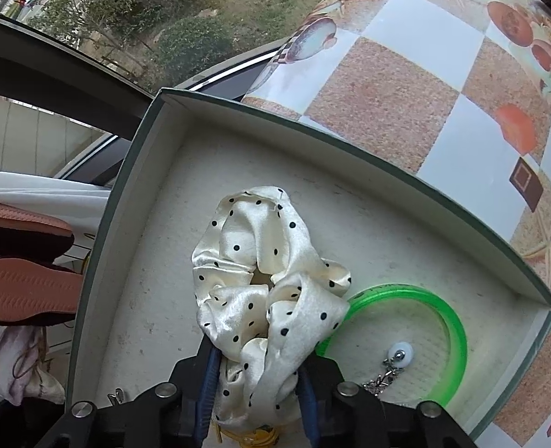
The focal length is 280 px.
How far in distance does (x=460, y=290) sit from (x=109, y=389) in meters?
0.243

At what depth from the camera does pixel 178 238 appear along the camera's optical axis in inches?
5.92

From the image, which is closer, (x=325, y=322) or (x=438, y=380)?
(x=325, y=322)

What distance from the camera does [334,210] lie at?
0.432 feet

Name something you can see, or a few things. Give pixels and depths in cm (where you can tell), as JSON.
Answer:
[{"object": "green bangle", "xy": [453, 316]}, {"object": "checkered tabletop", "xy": [436, 104], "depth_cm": 12.4}, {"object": "polka-dot scrunchie", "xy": [262, 274], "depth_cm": 10.9}]

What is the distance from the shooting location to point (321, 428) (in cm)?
6.0

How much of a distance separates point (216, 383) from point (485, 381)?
0.473 feet

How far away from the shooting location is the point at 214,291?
105 millimetres

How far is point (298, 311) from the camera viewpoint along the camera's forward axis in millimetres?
84

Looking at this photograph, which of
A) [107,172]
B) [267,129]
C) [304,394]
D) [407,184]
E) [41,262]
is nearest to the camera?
[304,394]

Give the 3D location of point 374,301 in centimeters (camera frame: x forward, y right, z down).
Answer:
(11.2, 4.3, 3.2)

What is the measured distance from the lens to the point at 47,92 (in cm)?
31.4

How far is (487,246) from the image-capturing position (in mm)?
92

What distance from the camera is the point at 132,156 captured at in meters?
0.125

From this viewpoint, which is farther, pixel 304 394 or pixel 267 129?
pixel 267 129

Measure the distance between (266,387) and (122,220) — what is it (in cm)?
11.3

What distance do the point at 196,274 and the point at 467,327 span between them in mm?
134

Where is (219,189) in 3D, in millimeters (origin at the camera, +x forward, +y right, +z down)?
(146, -29, -18)
